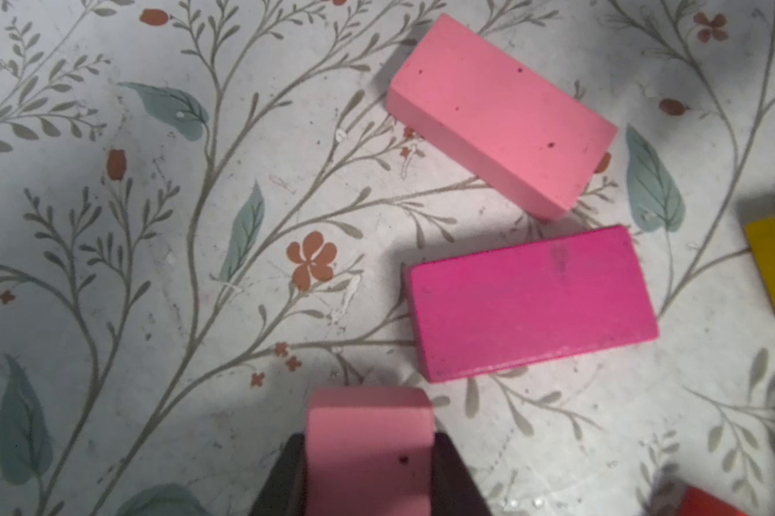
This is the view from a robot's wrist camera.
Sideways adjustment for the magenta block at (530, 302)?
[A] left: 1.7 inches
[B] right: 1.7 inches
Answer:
[B] right: 1.7 inches
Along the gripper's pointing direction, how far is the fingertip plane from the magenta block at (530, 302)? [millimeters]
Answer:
18 millimeters.
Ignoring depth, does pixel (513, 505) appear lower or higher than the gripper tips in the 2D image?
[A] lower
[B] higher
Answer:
[A] lower
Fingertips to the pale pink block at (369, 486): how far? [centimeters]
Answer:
1.5 centimeters.
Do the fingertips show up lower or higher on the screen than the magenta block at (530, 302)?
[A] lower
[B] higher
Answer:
[A] lower
